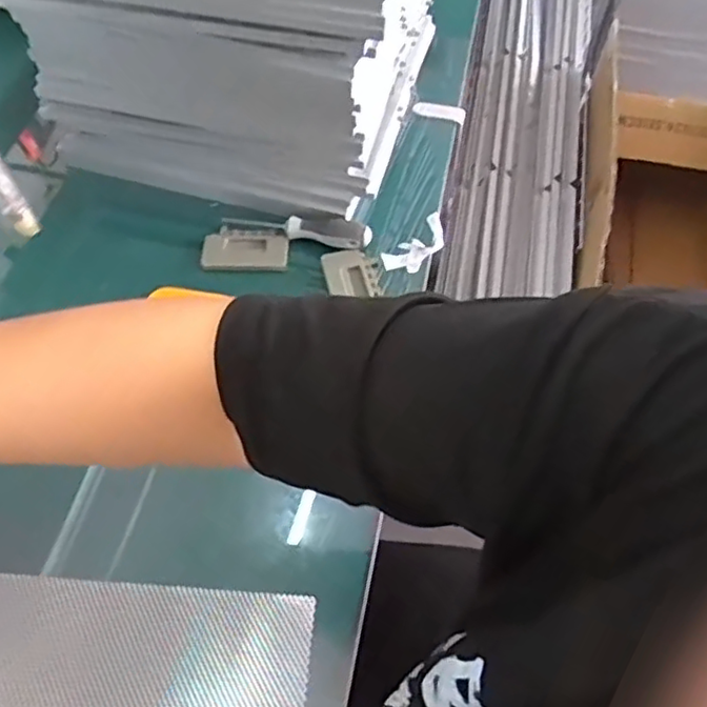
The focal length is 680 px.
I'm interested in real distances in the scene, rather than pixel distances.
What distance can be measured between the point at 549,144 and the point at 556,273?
0.204 m

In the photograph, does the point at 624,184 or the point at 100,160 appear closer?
the point at 100,160

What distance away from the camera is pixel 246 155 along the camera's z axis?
0.674 m

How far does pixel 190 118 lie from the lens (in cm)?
65.7

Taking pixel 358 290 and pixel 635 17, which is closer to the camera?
pixel 358 290

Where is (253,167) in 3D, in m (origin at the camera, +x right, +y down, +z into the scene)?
(-0.101, -0.187, 0.685)

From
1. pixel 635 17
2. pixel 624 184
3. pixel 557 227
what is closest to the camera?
pixel 557 227

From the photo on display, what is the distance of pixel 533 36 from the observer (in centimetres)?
115.2

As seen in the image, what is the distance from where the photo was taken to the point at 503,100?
3.397 ft

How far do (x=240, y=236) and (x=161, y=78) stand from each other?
166 mm

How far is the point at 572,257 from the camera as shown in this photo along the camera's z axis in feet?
3.102

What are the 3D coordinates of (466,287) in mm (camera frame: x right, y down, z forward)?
(154, -89, 923)

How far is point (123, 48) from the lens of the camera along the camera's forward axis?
0.603 meters

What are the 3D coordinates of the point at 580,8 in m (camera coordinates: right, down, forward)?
(0.401, -0.609, 1.200)

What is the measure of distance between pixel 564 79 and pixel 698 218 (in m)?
0.315

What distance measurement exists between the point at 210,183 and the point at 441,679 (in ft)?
1.841

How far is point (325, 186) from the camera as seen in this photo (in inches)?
26.68

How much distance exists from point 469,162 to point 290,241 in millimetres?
393

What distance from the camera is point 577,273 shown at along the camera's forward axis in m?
0.954

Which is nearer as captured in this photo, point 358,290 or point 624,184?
point 358,290

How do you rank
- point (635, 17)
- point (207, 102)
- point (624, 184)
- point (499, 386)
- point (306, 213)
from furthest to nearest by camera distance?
1. point (635, 17)
2. point (624, 184)
3. point (306, 213)
4. point (207, 102)
5. point (499, 386)

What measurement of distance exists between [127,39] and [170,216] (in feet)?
0.753

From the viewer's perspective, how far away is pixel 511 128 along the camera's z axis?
3.272 ft
